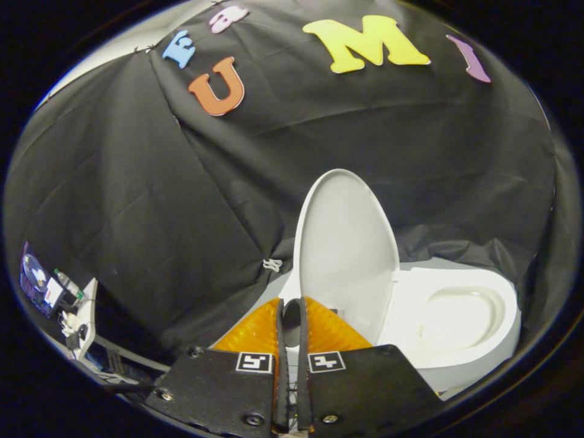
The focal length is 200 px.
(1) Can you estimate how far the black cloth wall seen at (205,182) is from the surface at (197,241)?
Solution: around 41.0 centimetres
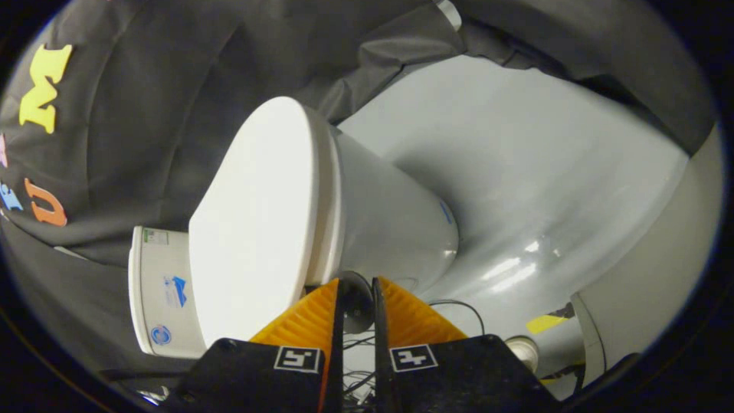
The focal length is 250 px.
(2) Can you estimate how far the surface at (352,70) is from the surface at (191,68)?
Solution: around 62.3 centimetres
